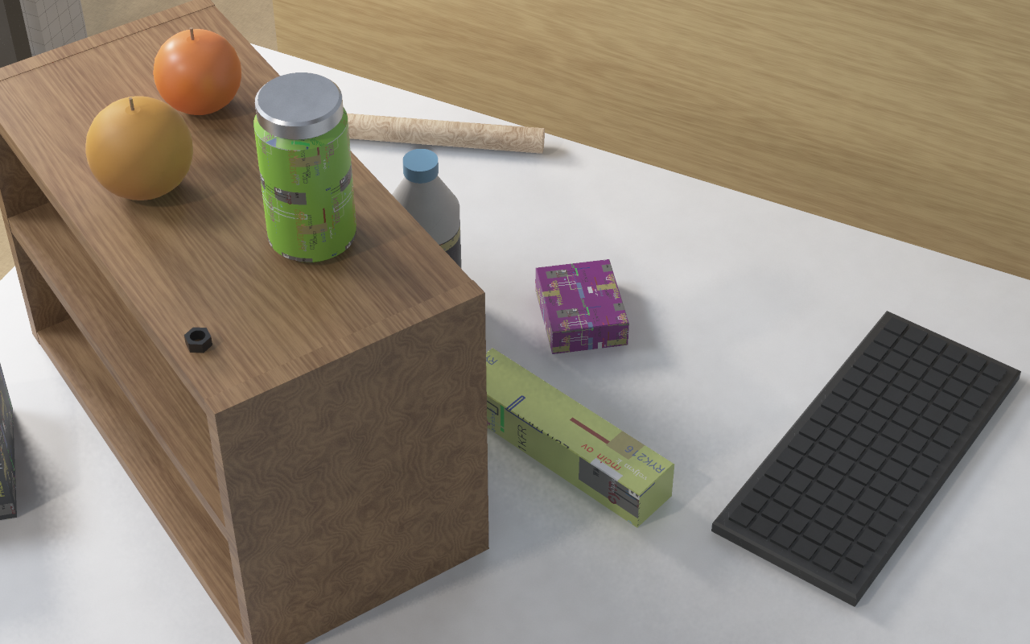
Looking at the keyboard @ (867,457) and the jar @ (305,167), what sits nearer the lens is the jar.
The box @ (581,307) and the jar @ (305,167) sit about 0.46 m from each other.
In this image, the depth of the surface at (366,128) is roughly 1.84 m.
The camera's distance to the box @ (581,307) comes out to 1.65 m.
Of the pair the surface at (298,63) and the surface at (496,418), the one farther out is the surface at (298,63).
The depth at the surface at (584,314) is 1.64 m.
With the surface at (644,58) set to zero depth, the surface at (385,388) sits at -0.57 m.
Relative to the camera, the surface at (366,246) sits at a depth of 1.33 m.
